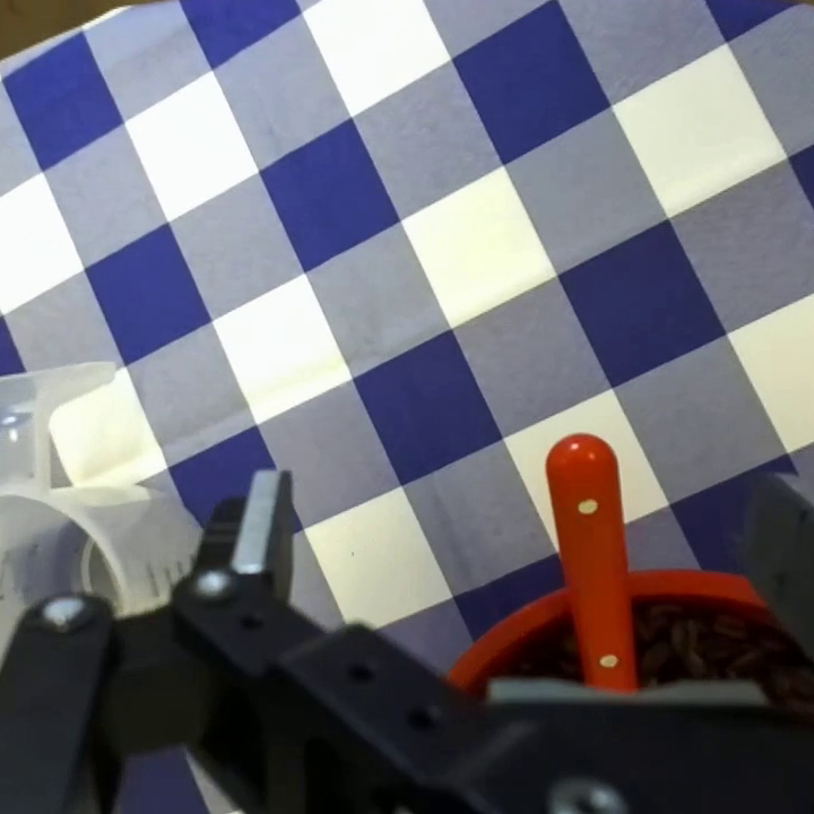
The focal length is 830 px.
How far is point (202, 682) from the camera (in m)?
0.112
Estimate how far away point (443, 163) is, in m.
0.300
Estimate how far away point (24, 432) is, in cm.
25.0
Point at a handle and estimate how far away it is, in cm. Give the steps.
Pixel: (581, 467)
Opposite edges: (563, 568), (627, 560)
Size in pixels = √((627 - 563)² + (568 - 560)²) = 64 px
Real size ≈ 1.6 cm
Depth = focal length · real size / size in pixels = 830 · 1.6 / 64 = 20.8 cm
